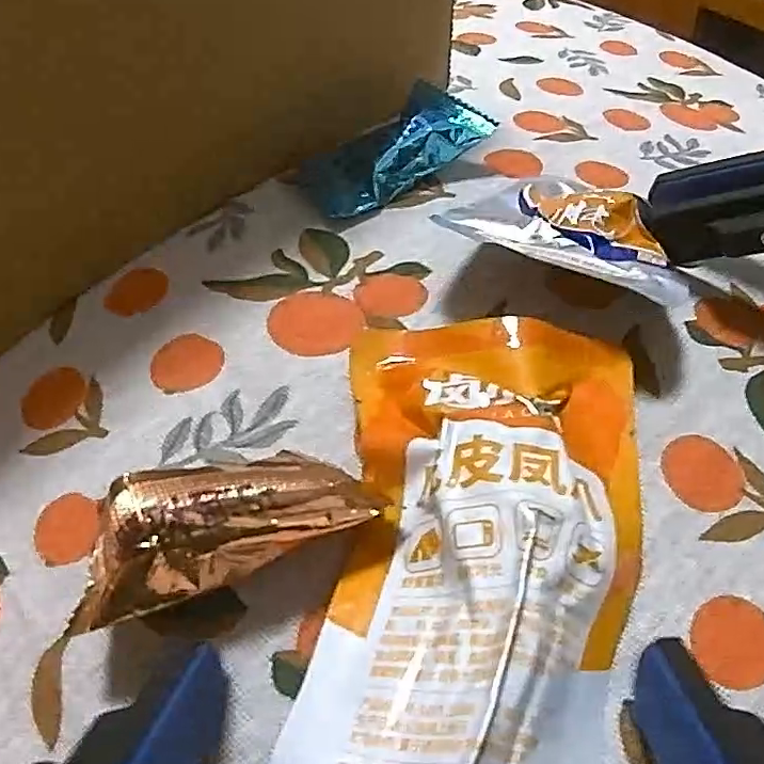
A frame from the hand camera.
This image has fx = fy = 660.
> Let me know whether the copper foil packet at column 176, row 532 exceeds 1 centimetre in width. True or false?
True.
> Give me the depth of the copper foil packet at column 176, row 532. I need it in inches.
4.2
